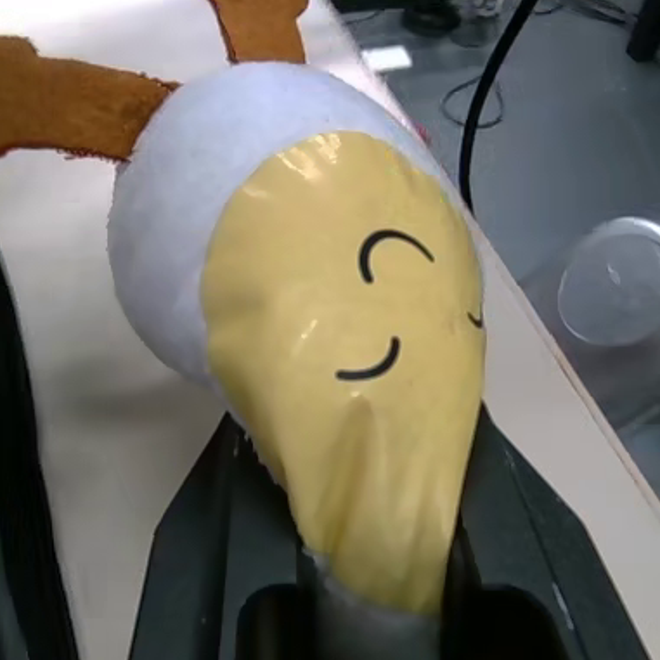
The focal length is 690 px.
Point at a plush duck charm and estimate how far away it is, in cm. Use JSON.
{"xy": [310, 286], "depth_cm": 6.7}
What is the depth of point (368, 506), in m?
0.061
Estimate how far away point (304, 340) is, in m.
0.064
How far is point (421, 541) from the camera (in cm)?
6.2
